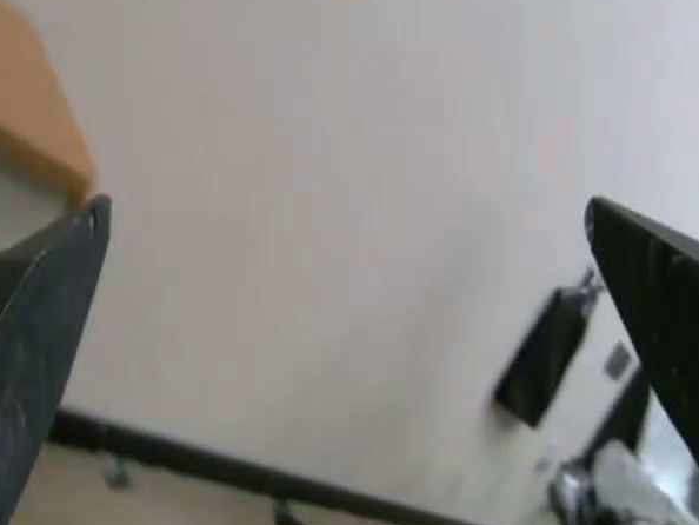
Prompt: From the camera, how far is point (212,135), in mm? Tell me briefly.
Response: The range from the camera to point (212,135) is 828mm.

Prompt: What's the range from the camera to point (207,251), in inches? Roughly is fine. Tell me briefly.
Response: Point (207,251) has a depth from the camera of 36in.

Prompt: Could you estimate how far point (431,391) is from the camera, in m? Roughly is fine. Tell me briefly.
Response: Point (431,391) is at a depth of 1.46m.

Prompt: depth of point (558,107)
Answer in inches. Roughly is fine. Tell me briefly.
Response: Looking through the camera, point (558,107) is about 51in away.

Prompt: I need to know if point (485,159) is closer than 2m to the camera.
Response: Yes

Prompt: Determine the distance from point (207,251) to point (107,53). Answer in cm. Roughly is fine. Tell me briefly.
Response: A string stretched from point (207,251) to point (107,53) would measure 30cm.

